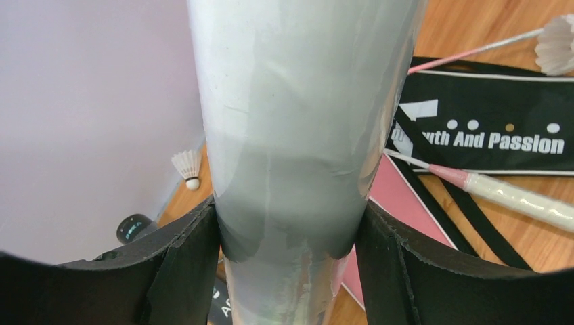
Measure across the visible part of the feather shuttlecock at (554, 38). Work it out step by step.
Real size ≈ 6.4 cm
Edge pixels: (554, 18), (554, 75)
Apparent size = 75 − 18 = 57 px
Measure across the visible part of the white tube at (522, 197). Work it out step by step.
Real size ≈ 2.3 cm
Edge pixels: (518, 210), (525, 190)
Apparent size = √((525 − 518)² + (210 − 190)²) = 21 px
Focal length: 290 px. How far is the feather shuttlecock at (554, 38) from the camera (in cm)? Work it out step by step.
Distance from the camera = focal length × real size ÷ apparent size = 290 × 6.4 ÷ 57 = 32.6 cm
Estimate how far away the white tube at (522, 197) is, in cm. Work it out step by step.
Distance from the camera = focal length × real size ÷ apparent size = 290 × 2.3 ÷ 21 = 31.8 cm
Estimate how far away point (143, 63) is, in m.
0.551
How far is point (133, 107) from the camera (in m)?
0.564
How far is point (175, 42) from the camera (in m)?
0.576
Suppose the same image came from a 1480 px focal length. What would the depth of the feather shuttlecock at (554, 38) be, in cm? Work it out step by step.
Distance from the camera = focal length × real size ÷ apparent size = 1480 × 6.4 ÷ 57 = 166.2 cm
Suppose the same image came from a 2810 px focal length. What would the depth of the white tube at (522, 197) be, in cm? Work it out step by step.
Distance from the camera = focal length × real size ÷ apparent size = 2810 × 2.3 ÷ 21 = 307.8 cm
